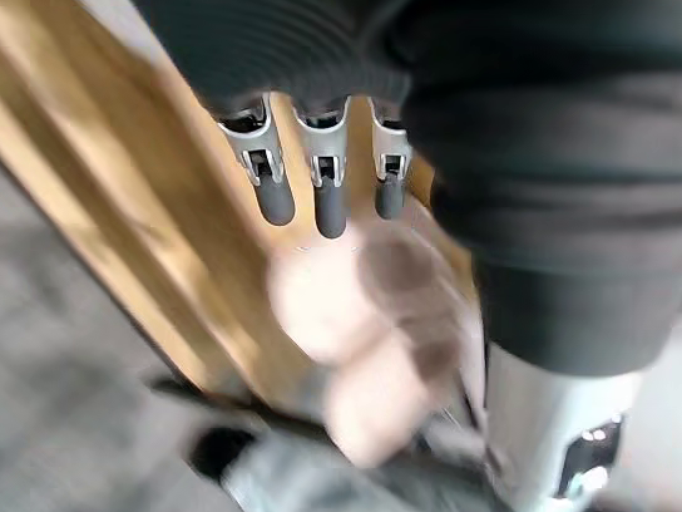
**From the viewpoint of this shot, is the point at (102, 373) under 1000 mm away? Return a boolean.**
true

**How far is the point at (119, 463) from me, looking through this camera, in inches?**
23.0

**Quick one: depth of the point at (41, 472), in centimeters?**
51.1

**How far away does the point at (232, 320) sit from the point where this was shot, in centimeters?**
44.0

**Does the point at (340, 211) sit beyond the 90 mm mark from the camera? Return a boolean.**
true

